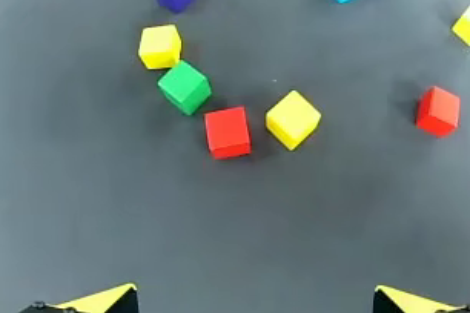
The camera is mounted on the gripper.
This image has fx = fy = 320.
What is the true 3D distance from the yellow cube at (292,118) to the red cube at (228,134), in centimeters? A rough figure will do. ~5cm
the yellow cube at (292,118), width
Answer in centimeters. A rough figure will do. ~4cm
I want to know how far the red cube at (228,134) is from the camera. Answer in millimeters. ~240mm
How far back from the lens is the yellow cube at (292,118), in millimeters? ~240mm
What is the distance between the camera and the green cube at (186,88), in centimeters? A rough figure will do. ~25cm
